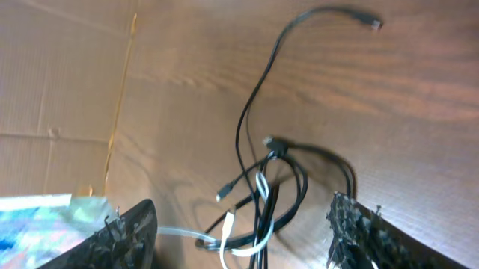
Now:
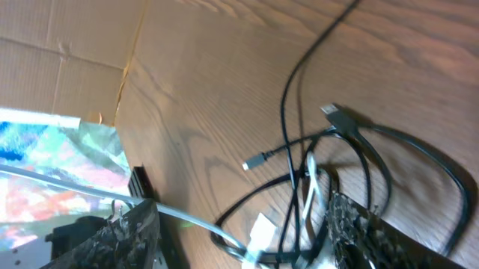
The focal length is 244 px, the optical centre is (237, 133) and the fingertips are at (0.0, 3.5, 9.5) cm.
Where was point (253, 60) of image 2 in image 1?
[213, 115]
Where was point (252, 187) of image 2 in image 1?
[226, 210]
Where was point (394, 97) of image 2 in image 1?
[302, 124]
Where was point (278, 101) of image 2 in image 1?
[235, 142]
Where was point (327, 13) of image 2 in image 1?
[254, 75]
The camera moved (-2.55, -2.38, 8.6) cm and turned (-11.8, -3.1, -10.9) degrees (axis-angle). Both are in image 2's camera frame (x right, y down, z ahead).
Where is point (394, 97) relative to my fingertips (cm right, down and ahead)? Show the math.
Match in image 1: (302, 124)
Lens distortion: small
Without the rotation = (302, 124) rotated by (11.8, 3.1, 10.9) degrees = (324, 87)
Parallax in x = 324 − 394 = -70 px
Pixels from centre = 324 − 237 = 87 px
Depth = (focal length × move right − pixels from centre × move ahead) ÷ parallax = (244 × (-2.55) − 87 × 8.6) ÷ (-70) = (-622.2 − 748.2) ÷ (-70) = -1370.4 ÷ (-70) = 19.6 cm
Right of the camera = (x − centre x) × depth ÷ focal length = (394 − 237) × 19.6 ÷ 244 = 12.6 cm
Down from the camera = (y − centre y) × depth ÷ focal length = (97 − 133) × 19.6 ÷ 244 = -2.9 cm
From the fingertips = (right, down, depth) − fingertips = (12.6, -2.9, 19.6) − (0.0, 3.5, 9.5) = (12.6, -6.4, 10.1) cm
Between the fingers? no
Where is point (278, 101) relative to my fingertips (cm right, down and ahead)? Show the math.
Match in image 1: (235, 142)
Lens distortion: small
Without the rotation = (235, 142) rotated by (11.8, 3.1, 10.9) degrees = (251, 92)
Parallax in x = 251 − 278 = -27 px
Pixels from centre = 251 − 237 = 14 px
Depth = (focal length × move right − pixels from centre × move ahead) ÷ parallax = (244 × (-2.55) − 14 × 8.6) ÷ (-27) = (-622.2 − 120.4) ÷ (-27) = -742.6 ÷ (-27) = 27.5 cm
Right of the camera = (x − centre x) × depth ÷ focal length = (278 − 237) × 27.5 ÷ 244 = 4.6 cm
Down from the camera = (y − centre y) × depth ÷ focal length = (101 − 133) × 27.5 ÷ 244 = -3.6 cm
From the fingertips = (right, down, depth) − fingertips = (4.6, -3.6, 27.5) − (0.0, 3.5, 9.5) = (4.6, -7.1, 18.0) cm
Between the fingers? no
